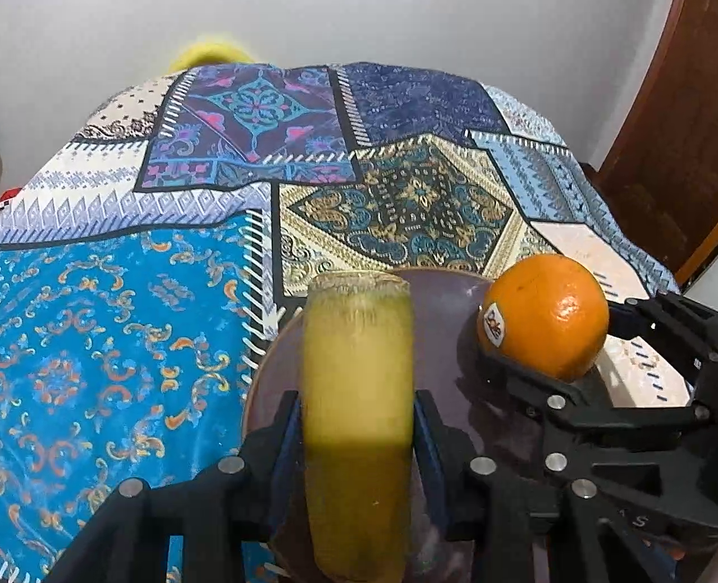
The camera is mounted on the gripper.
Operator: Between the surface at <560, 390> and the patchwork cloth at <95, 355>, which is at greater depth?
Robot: the patchwork cloth at <95, 355>
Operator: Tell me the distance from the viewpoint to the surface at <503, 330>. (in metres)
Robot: 0.14 metres
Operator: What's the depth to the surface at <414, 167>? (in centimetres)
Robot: 29 centimetres
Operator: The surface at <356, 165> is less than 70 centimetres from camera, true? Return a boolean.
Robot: true
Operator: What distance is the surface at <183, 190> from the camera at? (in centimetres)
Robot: 25 centimetres
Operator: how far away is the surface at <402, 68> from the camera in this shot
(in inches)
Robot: 16 inches
